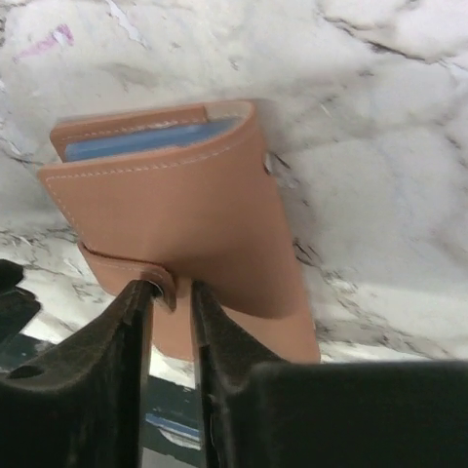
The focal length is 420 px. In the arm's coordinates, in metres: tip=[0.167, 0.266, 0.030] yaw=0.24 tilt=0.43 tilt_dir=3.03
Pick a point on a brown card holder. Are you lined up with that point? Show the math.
Brown card holder: at (173, 210)
Going straight down, the gripper lands at: (171, 289)
Offset right in the image ≈ 0.003 m
Offset up in the image ≈ 0.037 m
Image right, in the arm's axes = (cos(yaw), sin(yaw)) = (cos(0.24), sin(0.24)) = (0.971, 0.238)
Image up, in the arm's axes = (-sin(yaw), cos(yaw)) = (-0.238, 0.971)
Move = offset right · image right + offset up · image up = 0.003 · (0.971, 0.238) + 0.037 · (-0.238, 0.971) = (-0.006, 0.037) m
Target = tip + move = (0.167, 0.266) + (-0.006, 0.037) = (0.161, 0.303) m
Length of the move = √((-0.006)² + 0.037²) = 0.037 m
Lined up (within 0.02 m)? 0.037 ≥ 0.02, so no
